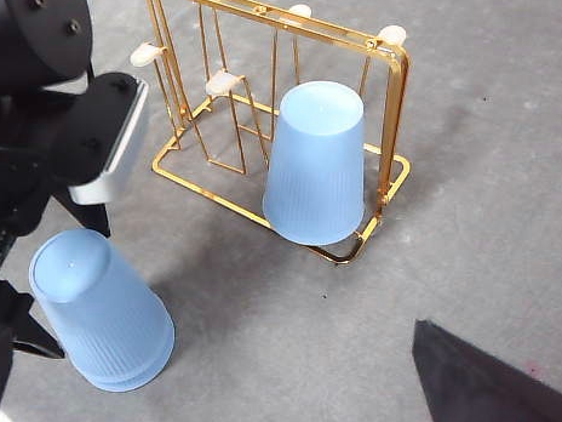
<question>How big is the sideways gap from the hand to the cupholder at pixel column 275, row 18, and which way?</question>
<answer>right by 4.6 cm</answer>
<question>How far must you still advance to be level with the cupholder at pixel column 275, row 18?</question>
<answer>31.6 cm</answer>
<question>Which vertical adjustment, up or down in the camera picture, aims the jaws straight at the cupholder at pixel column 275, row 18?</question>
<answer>up</answer>
